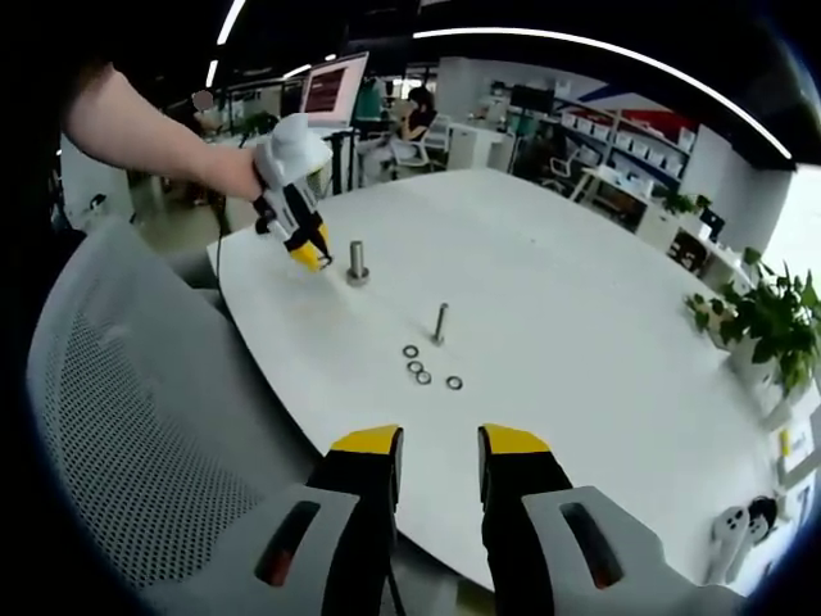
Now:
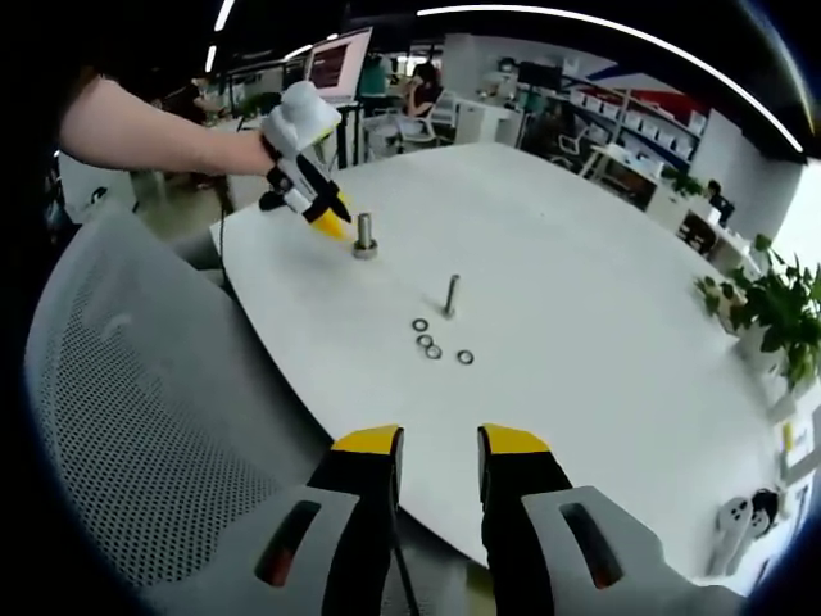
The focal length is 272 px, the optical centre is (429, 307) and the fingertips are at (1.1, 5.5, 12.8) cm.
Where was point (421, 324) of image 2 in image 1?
[412, 350]
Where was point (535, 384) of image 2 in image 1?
[524, 406]
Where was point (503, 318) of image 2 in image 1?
[492, 344]
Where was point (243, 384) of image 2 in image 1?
[237, 404]
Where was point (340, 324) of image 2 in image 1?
[333, 350]
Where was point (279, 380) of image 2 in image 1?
[273, 402]
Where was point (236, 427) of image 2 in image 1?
[230, 446]
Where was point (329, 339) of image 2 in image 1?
[321, 364]
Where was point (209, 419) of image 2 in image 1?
[205, 436]
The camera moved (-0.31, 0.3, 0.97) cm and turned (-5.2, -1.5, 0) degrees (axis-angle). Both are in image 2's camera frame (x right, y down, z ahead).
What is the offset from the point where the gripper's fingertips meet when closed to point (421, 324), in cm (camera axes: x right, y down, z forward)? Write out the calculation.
Match in image 1: (412, 350)
Lens distortion: small
Corrected for the turn = (412, 350) rotated by (5.2, 1.5, 0) degrees = (419, 325)
Parallax in x = 419 − 421 = -2 px, too small to triangulate
Estimated depth ≈ 31.3 cm
Right of the camera = (x − centre x) × depth ÷ focal length = (421 − 429) × 31.3 ÷ 272 = -0.9 cm
Down from the camera = (y − centre y) × depth ÷ focal length = (324 − 307) × 31.3 ÷ 272 = 2.0 cm
From the fingertips = (right, down, depth) − fingertips = (-0.9, 2.0, 31.3) − (1.1, 5.5, 12.8) = (-2.0, -3.5, 18.5) cm
Is that point where the fingertips would close? no
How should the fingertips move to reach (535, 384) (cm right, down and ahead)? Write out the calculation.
Match in image 1: (524, 406)
Lens distortion: small
Corrected for the turn = (524, 406) rotated by (5.2, 1.5, 0) degrees = (529, 380)
Parallax in x = 529 − 535 = -6 px, too small to triangulate
Estimated depth ≈ 26.9 cm
Right of the camera ≈ 11.4 cm
Down from the camera ≈ 8.3 cm
From the fingertips = (right, down, depth) − fingertips = (11.4, 8.3, 26.9) − (1.1, 5.5, 12.8) = (10.3, 2.8, 14.1) cm
Is that point where the fingertips would close? no
